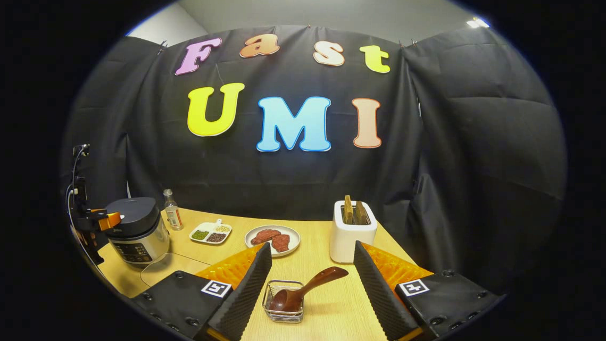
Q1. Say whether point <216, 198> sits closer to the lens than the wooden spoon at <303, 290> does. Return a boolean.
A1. False

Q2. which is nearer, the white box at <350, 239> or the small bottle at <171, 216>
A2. white box

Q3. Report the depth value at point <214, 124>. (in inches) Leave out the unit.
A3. 30.0

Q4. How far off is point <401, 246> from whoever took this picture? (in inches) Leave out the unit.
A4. 32.3

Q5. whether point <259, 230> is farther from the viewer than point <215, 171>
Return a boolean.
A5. False

